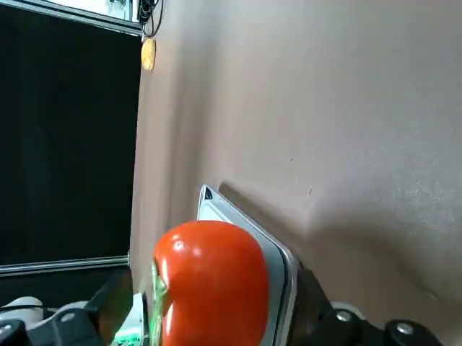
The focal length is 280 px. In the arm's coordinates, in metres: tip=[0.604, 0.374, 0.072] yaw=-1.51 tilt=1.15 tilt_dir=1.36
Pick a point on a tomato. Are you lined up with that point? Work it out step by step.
Tomato: pixel (209, 285)
Where the gripper would land if it went straight down: (216, 271)
Gap right in the image: about 0.012 m, ignoring height (the point only appears left of the landing spot because of the viewpoint)
Gap up in the image: about -0.004 m
Image right, in the arm's axes = (cos(yaw), sin(yaw)) = (cos(-1.51), sin(-1.51)) = (0.061, -0.998)
Image up, in the arm's axes = (-sin(yaw), cos(yaw)) = (0.998, 0.061)
Move = gap right * image right + gap up * image up = 0.012 * (0.061, -0.998) + (-0.004) * (0.998, 0.061) = (-0.003, -0.012) m
Target = tip + move = (0.604, 0.374) + (-0.003, -0.012) = (0.601, 0.362) m
Distance to move = sqrt((-0.003)^2 + (-0.012)^2) = 0.012 m
Lined up (within 0.02 m)? 0.012 < 0.02, so yes
